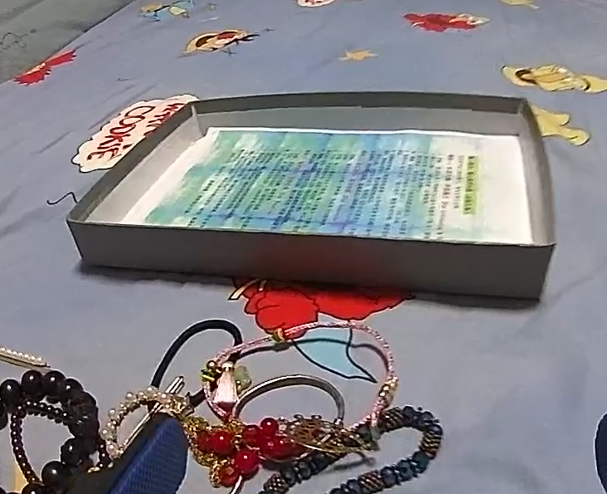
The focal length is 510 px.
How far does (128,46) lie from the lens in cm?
77.3

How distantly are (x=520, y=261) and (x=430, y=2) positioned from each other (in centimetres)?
75.7

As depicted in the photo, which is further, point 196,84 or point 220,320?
point 196,84

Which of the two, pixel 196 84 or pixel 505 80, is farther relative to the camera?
pixel 196 84

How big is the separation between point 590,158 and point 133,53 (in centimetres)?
67.5

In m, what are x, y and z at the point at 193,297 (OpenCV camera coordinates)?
(-0.063, 0.028, 0.287)

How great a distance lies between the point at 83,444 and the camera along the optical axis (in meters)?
0.205

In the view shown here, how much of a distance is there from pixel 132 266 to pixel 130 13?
86.8 centimetres

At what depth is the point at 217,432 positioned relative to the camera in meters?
0.202

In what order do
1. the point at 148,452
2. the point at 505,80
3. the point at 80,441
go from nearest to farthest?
1. the point at 148,452
2. the point at 80,441
3. the point at 505,80

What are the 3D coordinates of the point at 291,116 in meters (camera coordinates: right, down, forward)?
(-0.012, -0.112, 0.431)

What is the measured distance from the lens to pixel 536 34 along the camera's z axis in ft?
2.097

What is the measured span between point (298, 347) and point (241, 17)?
29.63 inches

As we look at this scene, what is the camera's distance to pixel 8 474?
203 millimetres

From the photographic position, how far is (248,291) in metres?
0.284

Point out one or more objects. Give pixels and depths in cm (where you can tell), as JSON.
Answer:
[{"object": "black bead bracelet", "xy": [28, 447]}, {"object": "dark blue bead bracelet", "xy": [352, 472]}, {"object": "gold pearl hair clip", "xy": [12, 354], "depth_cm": 26.8}, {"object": "shallow grey box", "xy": [310, 265], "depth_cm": 26.9}]

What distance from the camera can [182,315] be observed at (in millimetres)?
276

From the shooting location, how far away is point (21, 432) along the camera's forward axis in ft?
0.730
